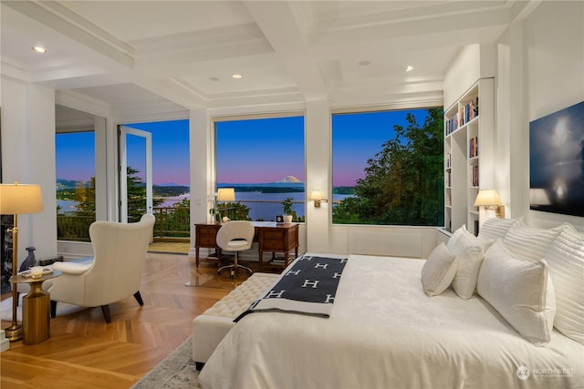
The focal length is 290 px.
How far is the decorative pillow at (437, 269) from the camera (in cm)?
200.0
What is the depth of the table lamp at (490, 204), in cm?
278.1
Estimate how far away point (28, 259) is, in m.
3.748
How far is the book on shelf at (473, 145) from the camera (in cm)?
343.1
